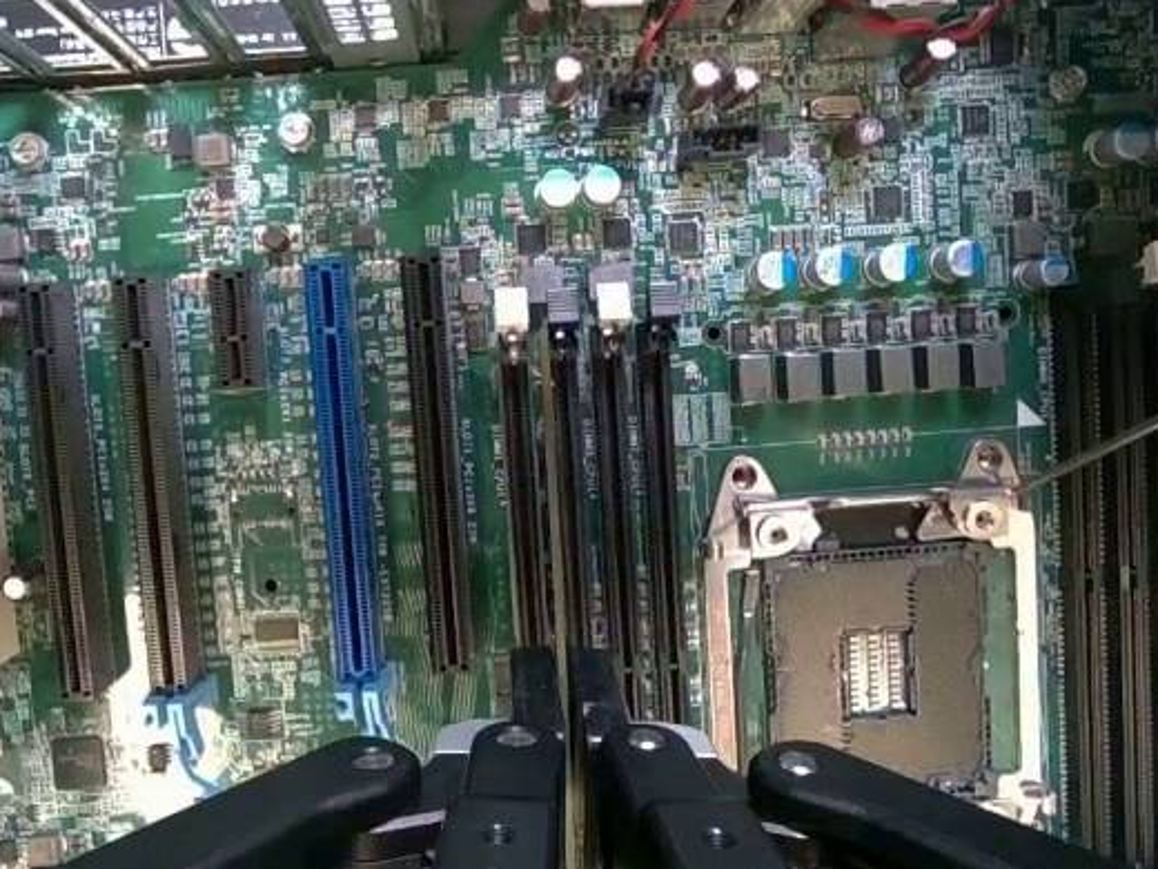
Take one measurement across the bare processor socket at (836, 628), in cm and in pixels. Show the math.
Physical size ≈ 7.8 cm
Edges: (704, 630), (1038, 626)
Apparent size = √((1038 − 704)² + (630 − 626)²) = 334 px
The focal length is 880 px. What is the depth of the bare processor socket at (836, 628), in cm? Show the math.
Distance from the camera = focal length × physical size / apparent size = 880 × 7.8 / 334 = 20.6 cm
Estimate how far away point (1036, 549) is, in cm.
20.1
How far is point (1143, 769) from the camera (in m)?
0.201
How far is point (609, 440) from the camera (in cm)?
19.4
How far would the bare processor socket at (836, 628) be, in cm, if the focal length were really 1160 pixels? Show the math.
Distance from the camera = focal length × physical size / apparent size = 1160 × 7.8 / 334 = 27.1 cm
